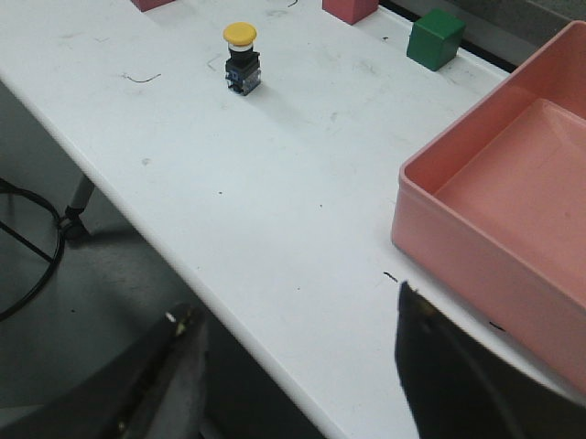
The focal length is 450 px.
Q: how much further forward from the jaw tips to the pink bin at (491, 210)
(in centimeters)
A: Roughly 33.1 cm.
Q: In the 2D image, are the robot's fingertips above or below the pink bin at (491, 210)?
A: The robot's fingertips appear below the pink bin at (491, 210) in the 2D image.
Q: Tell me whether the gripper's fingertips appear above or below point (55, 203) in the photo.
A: The gripper's fingertips appear below point (55, 203) in the photo.
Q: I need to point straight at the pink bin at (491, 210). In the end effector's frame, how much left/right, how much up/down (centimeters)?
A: It's 19.7 cm right and 9.1 cm down.
